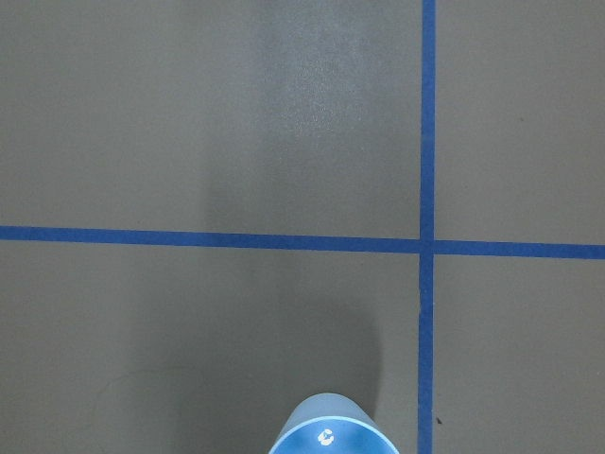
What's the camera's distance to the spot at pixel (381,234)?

approx. 31.1 cm

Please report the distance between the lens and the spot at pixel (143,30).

approx. 32.9 cm

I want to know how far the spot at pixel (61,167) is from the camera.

approx. 31.9 cm

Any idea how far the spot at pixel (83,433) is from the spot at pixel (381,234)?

approx. 25.0 cm

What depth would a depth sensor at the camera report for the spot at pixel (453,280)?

approx. 30.7 cm

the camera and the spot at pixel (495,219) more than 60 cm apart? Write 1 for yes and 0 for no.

0

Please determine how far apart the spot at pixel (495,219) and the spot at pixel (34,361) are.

approx. 34.1 cm

